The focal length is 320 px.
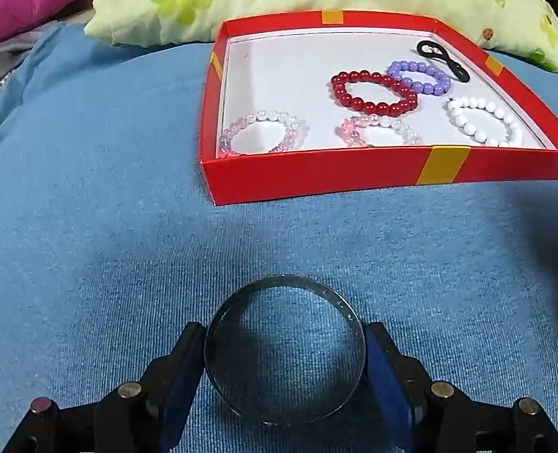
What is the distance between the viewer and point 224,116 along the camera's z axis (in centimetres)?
21.7

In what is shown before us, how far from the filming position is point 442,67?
0.855 feet

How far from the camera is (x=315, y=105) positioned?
21.6 centimetres

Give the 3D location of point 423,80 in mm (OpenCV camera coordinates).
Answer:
(127, -131, 237)

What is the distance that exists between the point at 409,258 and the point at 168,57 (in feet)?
1.15

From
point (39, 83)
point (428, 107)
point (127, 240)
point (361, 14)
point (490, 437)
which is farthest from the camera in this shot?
point (39, 83)

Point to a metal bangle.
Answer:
[284, 301]

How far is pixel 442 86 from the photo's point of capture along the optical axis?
22.0cm

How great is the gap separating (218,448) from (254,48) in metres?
0.34

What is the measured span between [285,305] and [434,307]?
6.6 cm

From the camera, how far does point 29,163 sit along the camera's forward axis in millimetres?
224

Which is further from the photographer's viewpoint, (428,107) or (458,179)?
(428,107)

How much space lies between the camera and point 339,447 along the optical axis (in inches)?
3.74

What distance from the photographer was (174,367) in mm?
84

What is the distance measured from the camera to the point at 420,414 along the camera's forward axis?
63 mm

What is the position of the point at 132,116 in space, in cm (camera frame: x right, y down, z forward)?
(-12.5, -9.6, 24.0)

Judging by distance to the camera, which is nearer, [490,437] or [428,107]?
[490,437]

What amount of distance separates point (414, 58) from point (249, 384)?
1.054 feet
